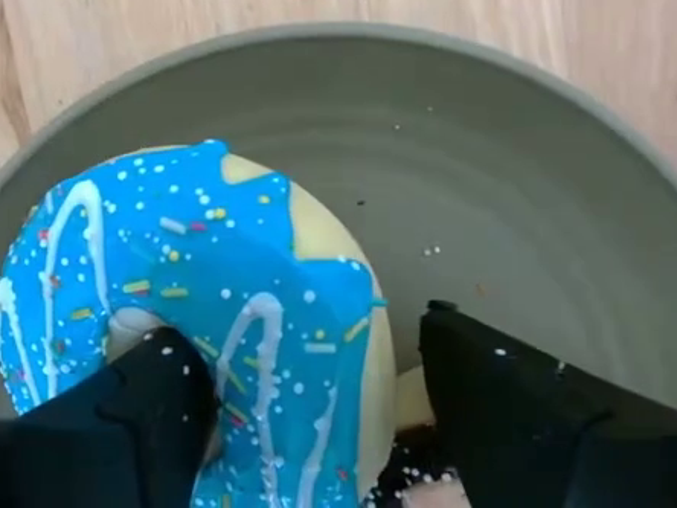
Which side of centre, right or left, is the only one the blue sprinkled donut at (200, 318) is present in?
Left.
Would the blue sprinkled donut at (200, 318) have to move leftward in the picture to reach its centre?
No.
